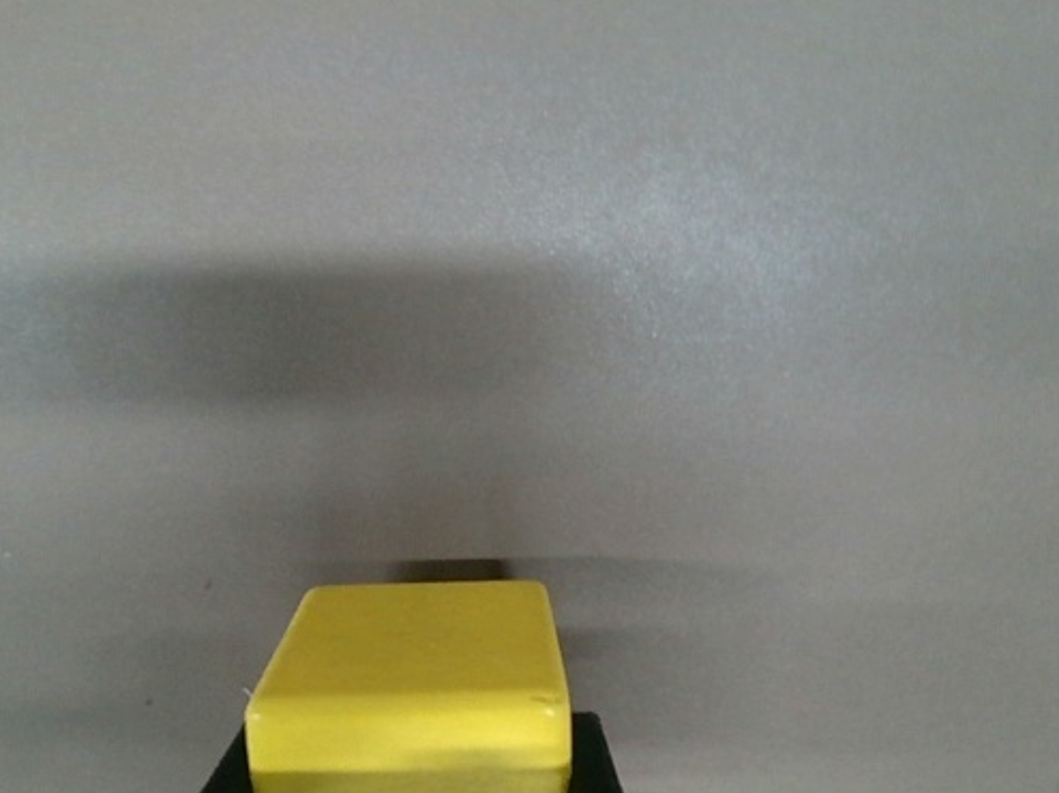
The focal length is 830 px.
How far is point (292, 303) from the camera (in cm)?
17.6
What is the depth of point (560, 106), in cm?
16.7
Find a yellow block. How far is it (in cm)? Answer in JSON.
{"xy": [408, 710], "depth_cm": 13.1}
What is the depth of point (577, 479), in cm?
18.2
